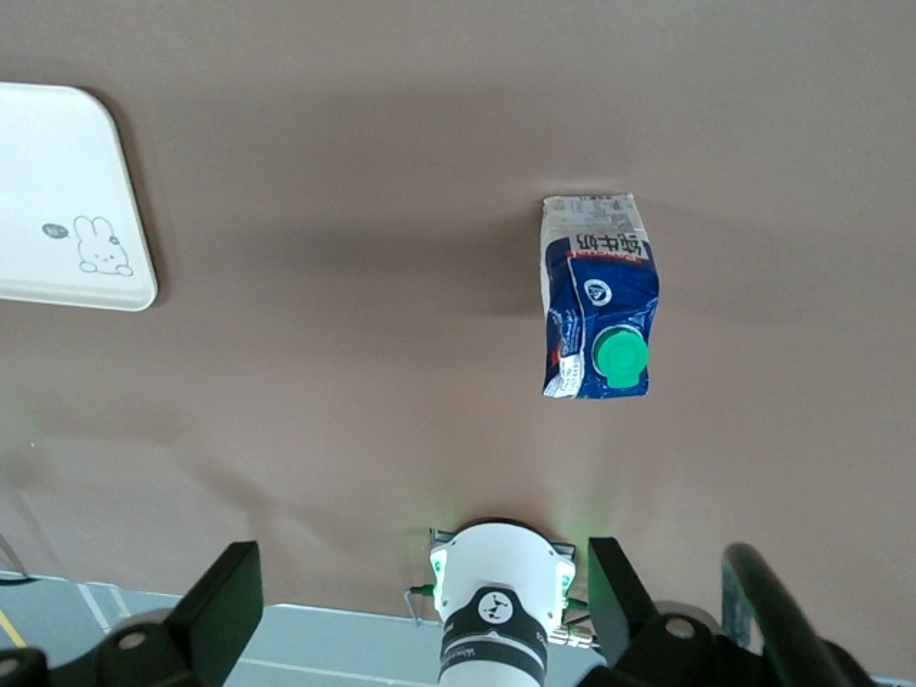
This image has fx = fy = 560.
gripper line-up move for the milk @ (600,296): 9.5 centimeters to the right; 6.9 centimeters up
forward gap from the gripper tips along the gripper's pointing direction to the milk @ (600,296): 17.2 centimeters
